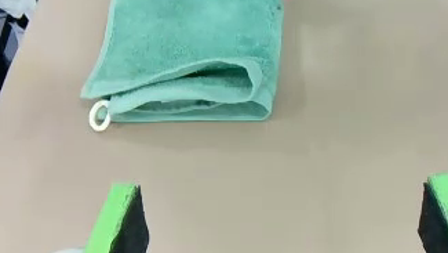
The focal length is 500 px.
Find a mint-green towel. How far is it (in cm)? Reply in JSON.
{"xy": [190, 53], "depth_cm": 51.2}
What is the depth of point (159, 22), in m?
0.54
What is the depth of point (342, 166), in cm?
43.0
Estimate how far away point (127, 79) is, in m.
0.49
